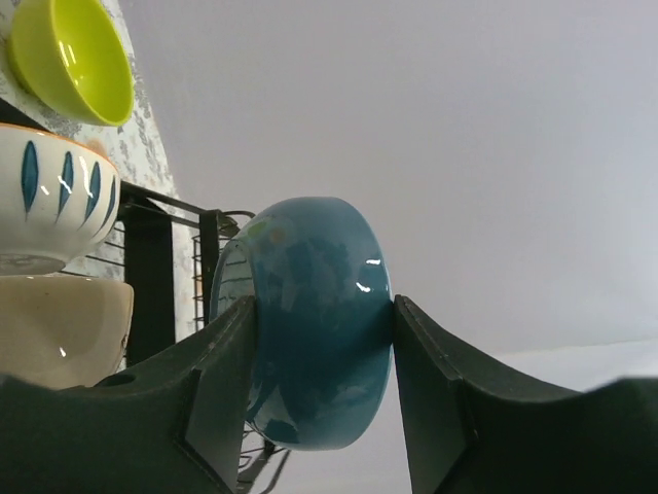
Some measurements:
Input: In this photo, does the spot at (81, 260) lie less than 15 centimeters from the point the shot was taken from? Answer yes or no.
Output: no
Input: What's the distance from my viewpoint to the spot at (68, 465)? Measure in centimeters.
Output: 4.2 centimeters
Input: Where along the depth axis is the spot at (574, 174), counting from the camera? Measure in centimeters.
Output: 65.6 centimeters
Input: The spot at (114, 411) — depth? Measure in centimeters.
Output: 4.6 centimeters
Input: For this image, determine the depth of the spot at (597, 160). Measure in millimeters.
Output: 643 millimeters
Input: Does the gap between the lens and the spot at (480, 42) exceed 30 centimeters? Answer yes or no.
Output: yes
